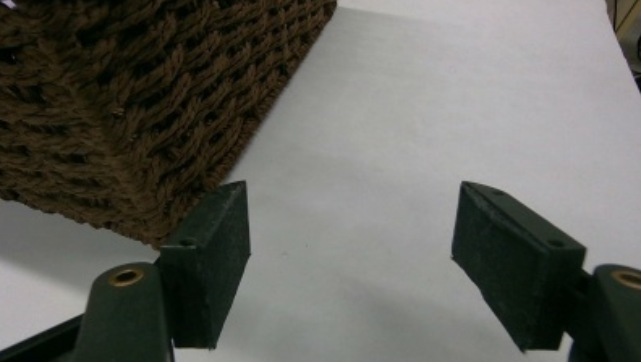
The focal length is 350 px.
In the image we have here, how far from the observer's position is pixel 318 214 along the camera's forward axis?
0.510 ft

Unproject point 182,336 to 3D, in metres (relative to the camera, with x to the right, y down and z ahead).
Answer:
(-0.027, 0.031, 0.069)

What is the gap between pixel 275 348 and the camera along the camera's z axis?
11.8 cm

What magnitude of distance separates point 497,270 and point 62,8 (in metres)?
0.112

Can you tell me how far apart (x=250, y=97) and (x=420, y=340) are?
0.129 meters

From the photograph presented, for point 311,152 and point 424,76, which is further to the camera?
point 424,76

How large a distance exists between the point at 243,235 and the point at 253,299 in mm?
47

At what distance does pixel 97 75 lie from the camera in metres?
0.088

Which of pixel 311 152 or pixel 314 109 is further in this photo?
pixel 314 109

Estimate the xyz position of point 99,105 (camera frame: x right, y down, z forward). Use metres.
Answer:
(-0.056, -0.019, 0.089)

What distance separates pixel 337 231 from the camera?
5.87 inches

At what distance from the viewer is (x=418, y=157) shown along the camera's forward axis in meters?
0.179

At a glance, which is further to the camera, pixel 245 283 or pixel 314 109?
pixel 314 109

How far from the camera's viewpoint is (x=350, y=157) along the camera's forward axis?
7.05 inches

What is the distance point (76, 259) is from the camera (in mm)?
141

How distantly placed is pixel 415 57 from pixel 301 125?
10.5 cm

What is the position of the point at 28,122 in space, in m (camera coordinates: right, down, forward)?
(-0.084, -0.017, 0.101)

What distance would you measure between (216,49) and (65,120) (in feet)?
0.199

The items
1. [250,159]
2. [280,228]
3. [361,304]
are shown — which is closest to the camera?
[361,304]

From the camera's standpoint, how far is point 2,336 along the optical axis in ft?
0.397

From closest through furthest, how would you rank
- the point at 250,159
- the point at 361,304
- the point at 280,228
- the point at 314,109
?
the point at 361,304 < the point at 280,228 < the point at 250,159 < the point at 314,109

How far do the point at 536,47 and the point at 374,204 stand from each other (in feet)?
0.640

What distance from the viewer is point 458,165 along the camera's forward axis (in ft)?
0.574
